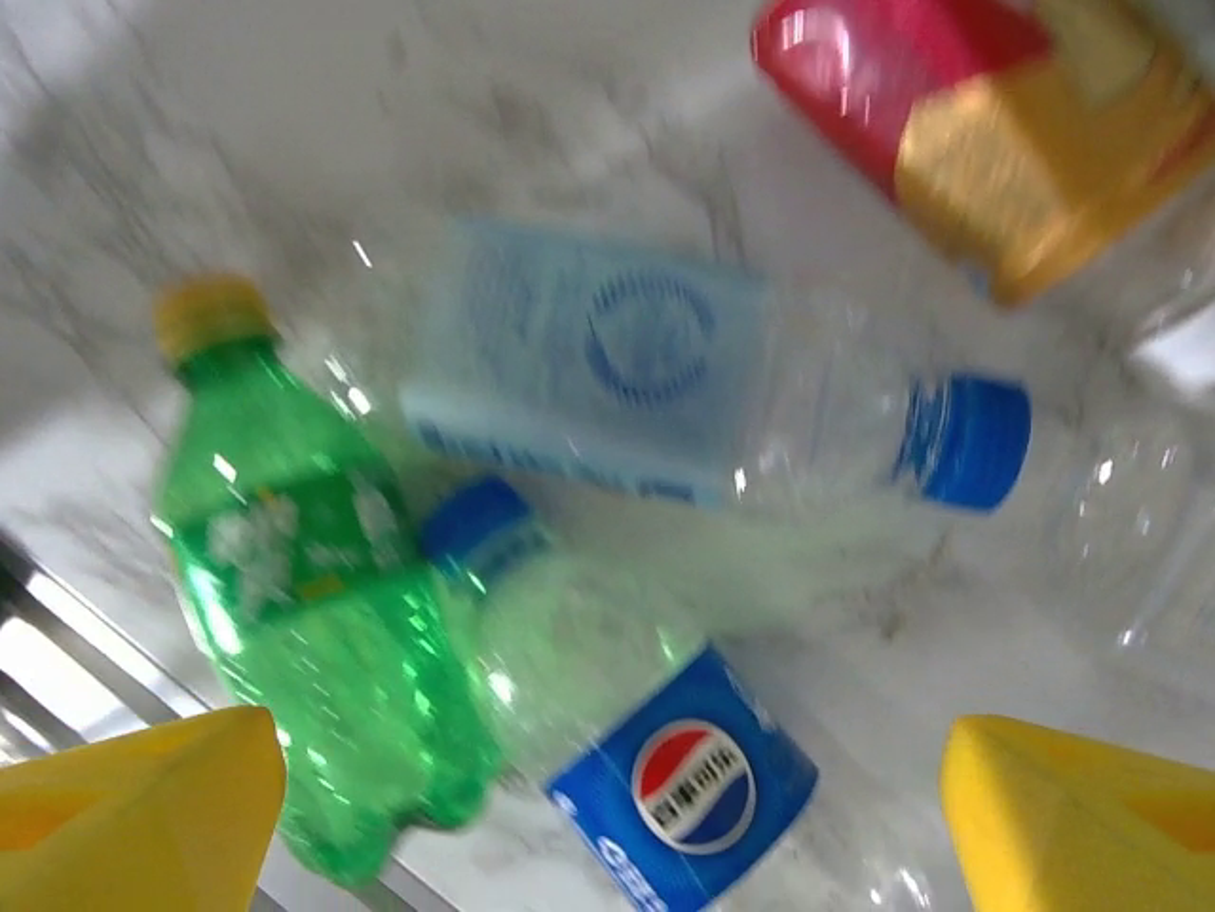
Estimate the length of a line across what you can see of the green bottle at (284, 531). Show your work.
Physical size ≈ 15.5 cm
Edges: (191, 282), (398, 833)
Size in the image = √((398 − 191)² + (833 − 282)²) = 589 px
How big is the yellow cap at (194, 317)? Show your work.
Physical size ≈ 2.9 cm
Edges: (156, 329), (262, 297)
Size in the image = √((262 − 156)² + (329 − 297)²) = 111 px
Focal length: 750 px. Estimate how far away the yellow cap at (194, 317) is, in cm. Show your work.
Depth = focal length × physical size ÷ size in the image = 750 × 2.9 ÷ 111 = 19.6 cm
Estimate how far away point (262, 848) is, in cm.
9.0
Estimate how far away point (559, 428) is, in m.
0.170
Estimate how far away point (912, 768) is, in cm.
20.8
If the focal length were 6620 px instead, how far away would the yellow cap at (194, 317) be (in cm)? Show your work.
Depth = focal length × physical size ÷ size in the image = 6620 × 2.9 ÷ 111 = 173.0 cm
